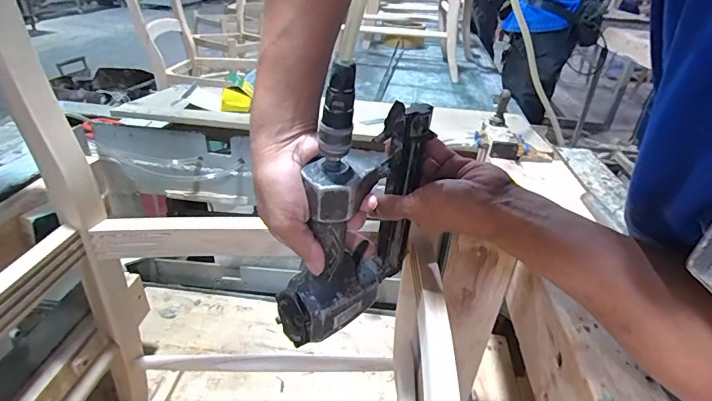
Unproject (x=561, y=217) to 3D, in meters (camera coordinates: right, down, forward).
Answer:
(0.161, 0.013, 0.327)

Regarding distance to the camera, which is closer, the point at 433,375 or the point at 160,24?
the point at 433,375

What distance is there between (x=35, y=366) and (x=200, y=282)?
45.7 centimetres

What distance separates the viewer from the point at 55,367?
1.833 ft

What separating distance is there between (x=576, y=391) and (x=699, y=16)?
267 millimetres

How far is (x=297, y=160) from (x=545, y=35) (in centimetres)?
126.8

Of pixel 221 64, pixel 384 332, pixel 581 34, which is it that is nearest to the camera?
pixel 384 332

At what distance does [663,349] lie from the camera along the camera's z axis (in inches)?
9.53

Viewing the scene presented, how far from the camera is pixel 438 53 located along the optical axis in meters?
1.964

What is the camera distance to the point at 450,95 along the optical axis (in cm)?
141.8

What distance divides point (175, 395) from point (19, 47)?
602 mm

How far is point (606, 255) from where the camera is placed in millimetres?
286

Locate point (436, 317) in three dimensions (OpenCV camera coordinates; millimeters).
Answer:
(75, 109, 388)

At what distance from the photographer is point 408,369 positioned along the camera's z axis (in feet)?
1.796

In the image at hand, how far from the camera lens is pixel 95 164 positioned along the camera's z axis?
23.31 inches

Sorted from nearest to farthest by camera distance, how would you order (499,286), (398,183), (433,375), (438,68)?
(433,375), (398,183), (499,286), (438,68)

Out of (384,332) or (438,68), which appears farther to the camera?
(438,68)

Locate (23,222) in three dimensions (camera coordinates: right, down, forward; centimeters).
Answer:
(-37.5, 2.5, 47.2)

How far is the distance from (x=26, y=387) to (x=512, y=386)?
73.8 centimetres

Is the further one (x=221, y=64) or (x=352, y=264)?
(x=221, y=64)

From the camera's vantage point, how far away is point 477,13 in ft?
8.267

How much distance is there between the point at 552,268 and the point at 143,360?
1.924ft

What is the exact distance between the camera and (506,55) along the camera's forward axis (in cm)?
139.2
